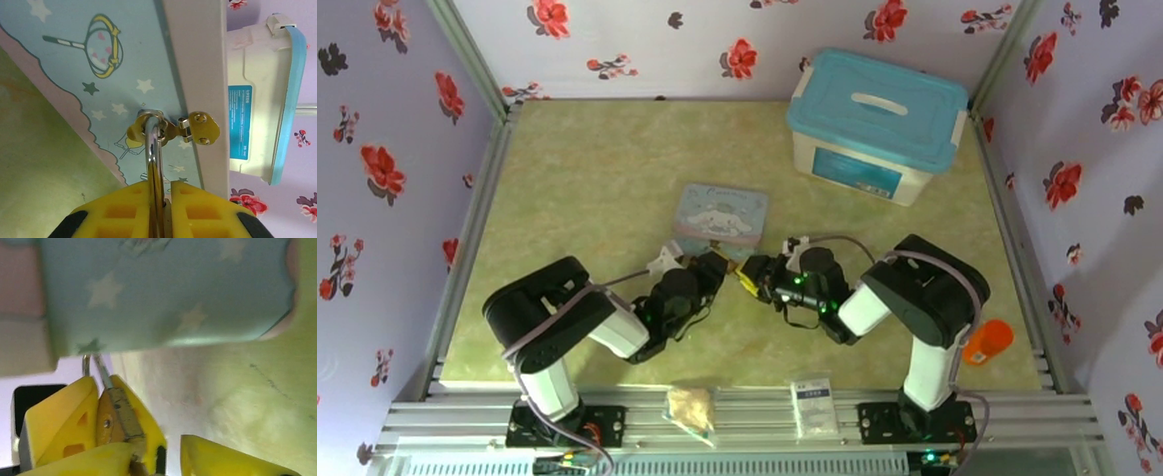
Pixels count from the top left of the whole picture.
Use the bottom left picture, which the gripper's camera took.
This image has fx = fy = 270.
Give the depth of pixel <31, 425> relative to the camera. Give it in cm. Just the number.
11.4
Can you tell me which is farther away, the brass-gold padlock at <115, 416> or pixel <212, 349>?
pixel <212, 349>
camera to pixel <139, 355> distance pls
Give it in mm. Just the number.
319
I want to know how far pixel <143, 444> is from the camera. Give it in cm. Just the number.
9.4
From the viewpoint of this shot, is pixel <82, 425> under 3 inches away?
no
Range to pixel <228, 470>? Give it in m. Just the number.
0.074
